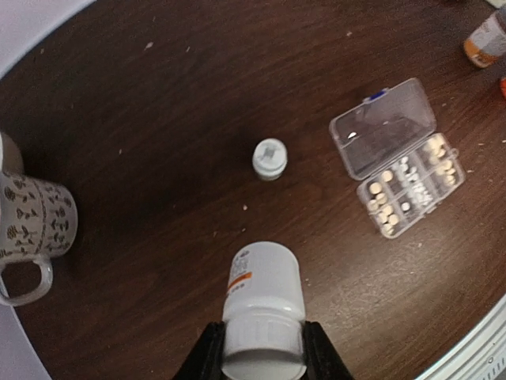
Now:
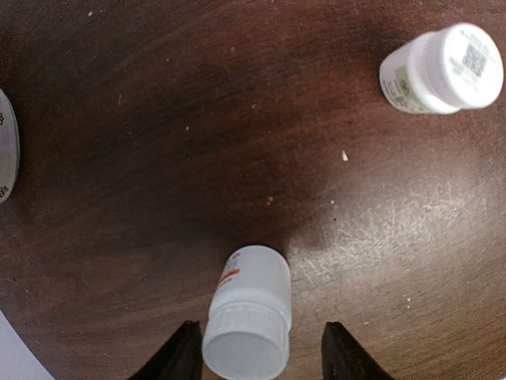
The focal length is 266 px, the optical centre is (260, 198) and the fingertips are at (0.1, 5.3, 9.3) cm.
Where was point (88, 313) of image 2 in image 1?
[115, 327]
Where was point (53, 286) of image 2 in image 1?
[92, 312]
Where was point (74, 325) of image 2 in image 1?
[104, 341]
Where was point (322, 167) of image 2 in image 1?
[235, 214]
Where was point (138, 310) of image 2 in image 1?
[151, 313]
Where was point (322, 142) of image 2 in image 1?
[233, 202]
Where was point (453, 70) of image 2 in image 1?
[259, 160]
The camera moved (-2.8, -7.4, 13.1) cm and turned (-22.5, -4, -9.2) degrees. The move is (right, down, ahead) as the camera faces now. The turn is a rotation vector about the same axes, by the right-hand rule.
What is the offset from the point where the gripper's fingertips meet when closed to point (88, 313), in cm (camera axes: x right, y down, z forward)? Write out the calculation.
Match in image 1: (115, 327)
Lens distortion: large, but it mostly cancels out here
Corrected for the turn = (115, 327) rotated by (22.5, 4, 9.2) degrees = (141, 192)
Shift in y = 192 − 313 = -121 px
Pixels from centre = 192 − 198 = -6 px
Depth = (focal length × move down − pixels from centre × move ahead) / shift = (266 × (-7.4) − (-6) × 13.1) / (-121) = (-1968.4 − (-78.6)) / (-121) = -1889.8 / (-121) = 15.6 cm
Right of the camera ≈ -12.7 cm
Down from the camera ≈ 8.5 cm
Offset = (right, down, depth) − fingertips = (-12.7, 8.5, 15.6) − (0.1, 5.3, 9.3) = (-12.8, 3.2, 6.3) cm
Between the fingers? no
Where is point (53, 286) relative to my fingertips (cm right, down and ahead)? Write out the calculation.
Match in image 1: (92, 312)
Lens distortion: large, but it mostly cancels out here
Corrected for the turn = (92, 312) rotated by (22.5, 4, 9.2) degrees = (120, 176)
Shift in y = 176 − 286 = -110 px
Pixels from centre = 176 − 198 = -22 px
Depth = (focal length × move down − pixels from centre × move ahead) / shift = (266 × (-7.4) − (-22) × 13.1) / (-110) = (-1968.4 − (-288.2)) / (-110) = -1680.2 / (-110) = 15.3 cm
Right of the camera ≈ -15.8 cm
Down from the camera ≈ 6.8 cm
Offset = (right, down, depth) − fingertips = (-15.8, 6.8, 15.3) − (0.1, 5.3, 9.3) = (-15.9, 1.5, 6.0) cm
Between the fingers? no
